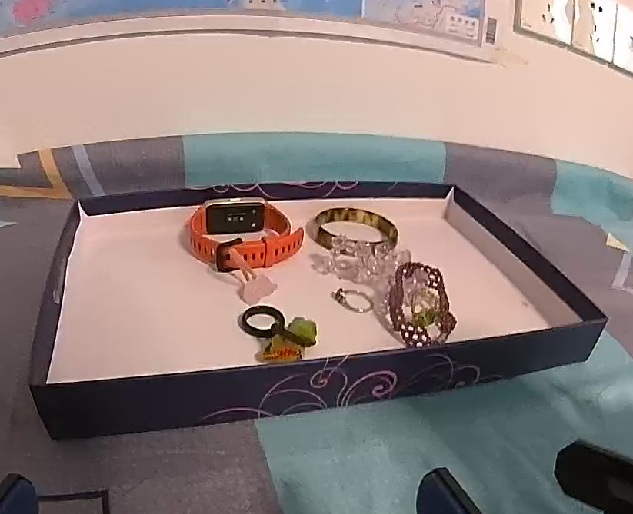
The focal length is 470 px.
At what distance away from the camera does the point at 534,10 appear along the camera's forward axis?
43.0 centimetres

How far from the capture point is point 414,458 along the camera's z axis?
181 millimetres

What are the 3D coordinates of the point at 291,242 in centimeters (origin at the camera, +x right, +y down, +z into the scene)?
(-1.5, -0.9, 29.8)

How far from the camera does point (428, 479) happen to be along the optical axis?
4.08 inches

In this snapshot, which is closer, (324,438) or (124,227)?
(324,438)

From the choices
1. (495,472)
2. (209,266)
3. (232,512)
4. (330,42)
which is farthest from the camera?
(330,42)

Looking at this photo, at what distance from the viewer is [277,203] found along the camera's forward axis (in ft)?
1.131

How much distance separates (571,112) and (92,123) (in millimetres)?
531

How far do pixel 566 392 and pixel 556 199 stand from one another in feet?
1.219

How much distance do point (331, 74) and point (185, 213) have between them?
0.641ft

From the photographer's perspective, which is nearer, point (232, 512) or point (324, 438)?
point (232, 512)

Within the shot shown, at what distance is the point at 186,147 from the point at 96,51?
0.115m

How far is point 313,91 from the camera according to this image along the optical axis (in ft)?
1.359

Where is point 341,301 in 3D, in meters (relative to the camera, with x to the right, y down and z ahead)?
(0.014, 0.025, 0.267)

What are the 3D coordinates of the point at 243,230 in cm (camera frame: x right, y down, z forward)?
(-5.0, -1.9, 32.7)

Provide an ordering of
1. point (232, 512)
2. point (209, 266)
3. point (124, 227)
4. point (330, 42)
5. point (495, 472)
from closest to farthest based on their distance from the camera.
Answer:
point (232, 512), point (495, 472), point (209, 266), point (124, 227), point (330, 42)

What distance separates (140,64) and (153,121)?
0.052 meters

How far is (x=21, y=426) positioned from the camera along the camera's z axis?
161mm

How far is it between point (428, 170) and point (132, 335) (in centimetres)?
34.1

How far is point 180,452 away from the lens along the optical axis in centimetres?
16.7

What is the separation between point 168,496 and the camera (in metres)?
0.149

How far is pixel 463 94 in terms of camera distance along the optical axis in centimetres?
46.0

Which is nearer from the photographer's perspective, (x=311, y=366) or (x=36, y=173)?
(x=311, y=366)
